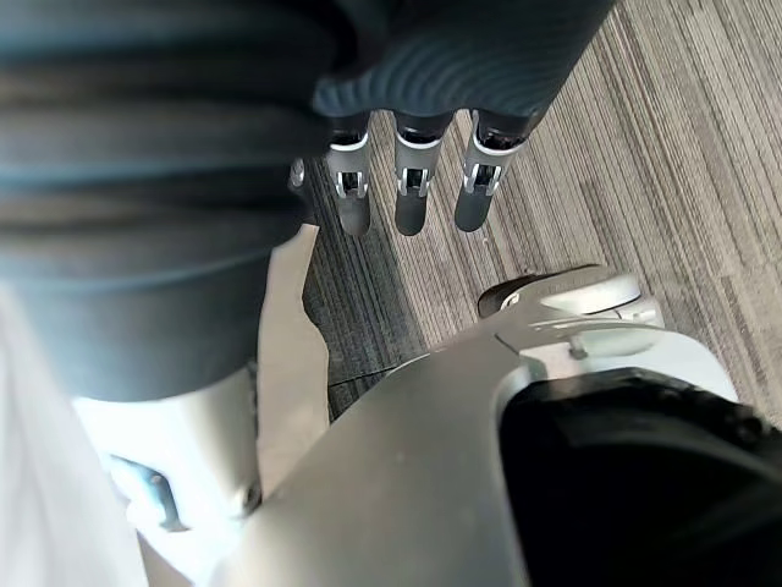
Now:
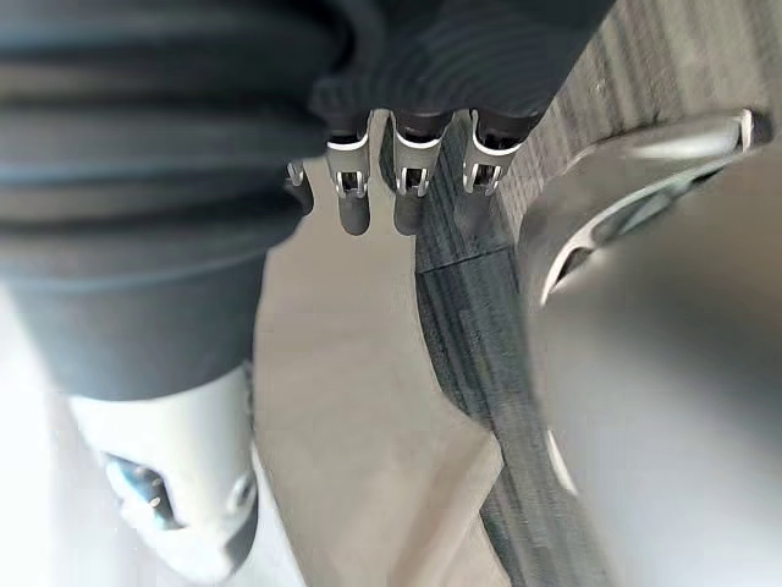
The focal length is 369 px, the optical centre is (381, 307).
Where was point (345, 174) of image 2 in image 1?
on the gripper
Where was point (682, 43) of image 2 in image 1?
[542, 210]
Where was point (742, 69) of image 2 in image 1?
[587, 229]
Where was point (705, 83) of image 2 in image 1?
[562, 239]
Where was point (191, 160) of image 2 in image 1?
on the gripper
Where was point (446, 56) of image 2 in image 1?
on the gripper
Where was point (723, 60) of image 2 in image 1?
[573, 223]
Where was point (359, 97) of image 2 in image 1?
on the gripper
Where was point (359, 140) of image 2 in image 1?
on the gripper
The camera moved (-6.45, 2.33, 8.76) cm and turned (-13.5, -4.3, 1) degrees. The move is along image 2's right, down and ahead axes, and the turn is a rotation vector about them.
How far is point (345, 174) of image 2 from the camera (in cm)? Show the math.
Same point in image 1: it moves with the camera, so can't triangulate
Depth by eye ≈ 14.2 cm
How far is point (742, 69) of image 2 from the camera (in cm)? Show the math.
Same point in image 1: (587, 229)
Lens distortion: too large to triangulate
Depth by eye ≈ 42.7 cm
